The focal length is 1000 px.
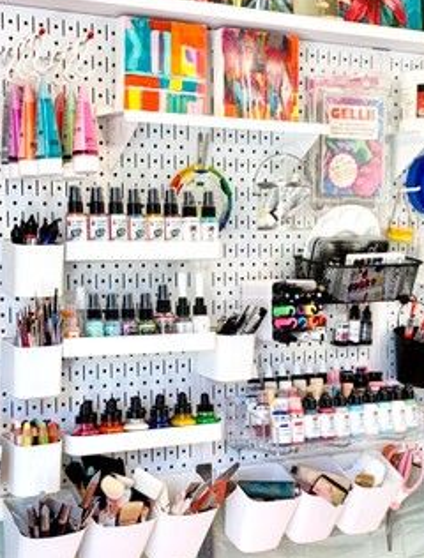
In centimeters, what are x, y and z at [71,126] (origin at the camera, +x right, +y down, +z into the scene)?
(-20, -22, 145)

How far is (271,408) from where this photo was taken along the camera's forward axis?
1.64m

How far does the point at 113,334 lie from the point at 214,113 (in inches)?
15.7

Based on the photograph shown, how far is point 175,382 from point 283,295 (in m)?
0.23

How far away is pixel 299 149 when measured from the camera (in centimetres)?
173

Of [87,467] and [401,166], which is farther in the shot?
[401,166]

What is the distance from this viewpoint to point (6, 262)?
1.46 m

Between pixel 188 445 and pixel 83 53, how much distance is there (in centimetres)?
65

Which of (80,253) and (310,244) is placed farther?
(310,244)

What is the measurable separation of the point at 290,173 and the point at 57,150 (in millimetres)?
466

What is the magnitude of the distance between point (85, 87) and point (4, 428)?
0.54 m

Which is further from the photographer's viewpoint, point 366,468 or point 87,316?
point 366,468

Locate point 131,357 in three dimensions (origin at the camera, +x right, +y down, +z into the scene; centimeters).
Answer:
(-13, 13, 162)

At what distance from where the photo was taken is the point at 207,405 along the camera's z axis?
161cm

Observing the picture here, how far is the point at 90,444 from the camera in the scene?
148 centimetres

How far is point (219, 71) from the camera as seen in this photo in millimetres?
1645

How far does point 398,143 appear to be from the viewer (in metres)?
1.87

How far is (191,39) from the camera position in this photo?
1.63 m

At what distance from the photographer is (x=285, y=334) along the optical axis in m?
1.68

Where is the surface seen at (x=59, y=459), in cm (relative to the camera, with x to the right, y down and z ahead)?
(-22, 26, 145)

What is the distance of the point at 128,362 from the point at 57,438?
0.21 m
